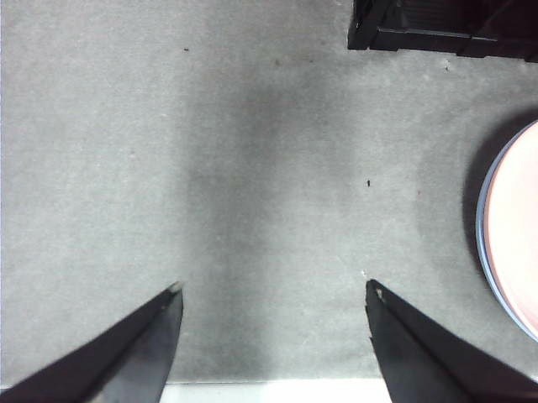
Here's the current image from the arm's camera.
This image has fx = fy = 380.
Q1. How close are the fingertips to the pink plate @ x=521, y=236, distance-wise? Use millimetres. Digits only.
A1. 275

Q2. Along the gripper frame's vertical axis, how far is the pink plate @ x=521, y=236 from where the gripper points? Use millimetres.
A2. down by 65

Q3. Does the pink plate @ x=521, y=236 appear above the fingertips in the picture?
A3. yes

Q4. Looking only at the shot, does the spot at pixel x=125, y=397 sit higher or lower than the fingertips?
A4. lower

